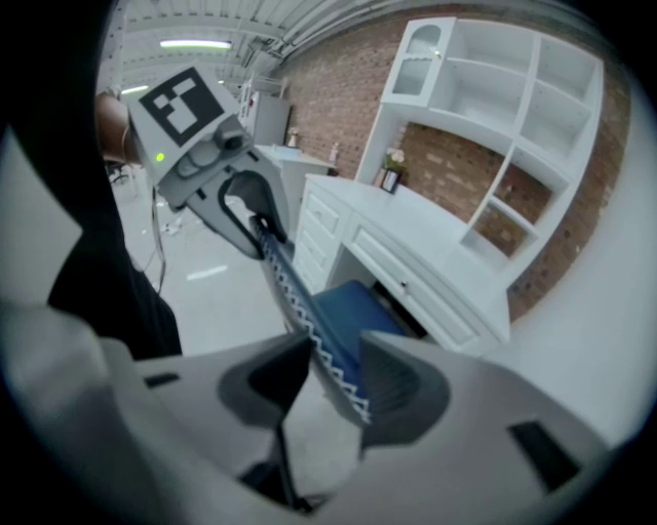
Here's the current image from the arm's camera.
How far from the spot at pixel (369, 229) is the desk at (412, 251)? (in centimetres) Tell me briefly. Approximately 17.0 cm.
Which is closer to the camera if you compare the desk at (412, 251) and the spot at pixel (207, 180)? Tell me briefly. The spot at pixel (207, 180), by the look of it.
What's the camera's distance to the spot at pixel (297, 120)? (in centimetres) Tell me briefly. Depth: 181.0 cm.
